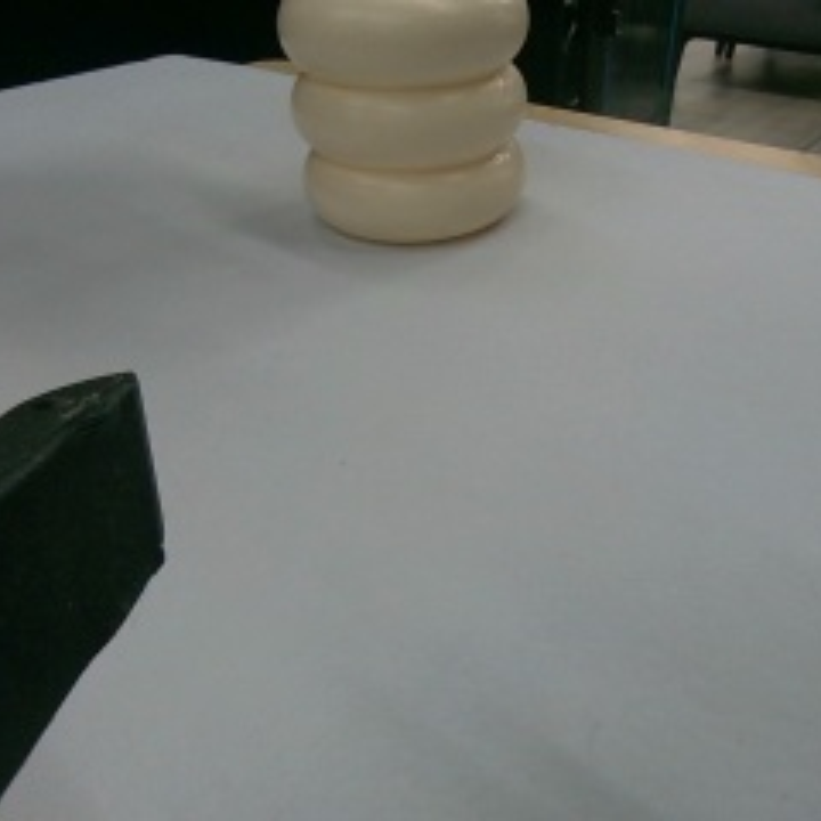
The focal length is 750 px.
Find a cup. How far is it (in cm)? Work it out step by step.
Pixel: (415, 118)
Edges: (295, 121), (518, 121)
Size in the image = 518 − 295 = 223 px
Real size ≈ 9.2 cm
Distance from the camera = focal length × real size ÷ size in the image = 750 × 9.2 ÷ 223 = 30.9 cm
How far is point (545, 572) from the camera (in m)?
0.178
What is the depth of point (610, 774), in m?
0.138
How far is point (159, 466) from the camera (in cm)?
21.3
